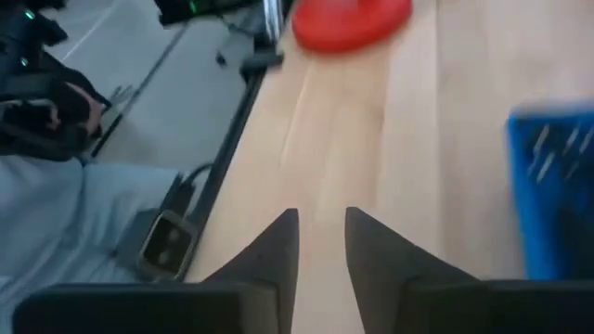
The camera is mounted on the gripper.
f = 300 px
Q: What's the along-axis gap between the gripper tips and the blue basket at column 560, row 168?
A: About 2.4 in along the axis.
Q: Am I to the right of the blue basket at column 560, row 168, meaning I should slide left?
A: no
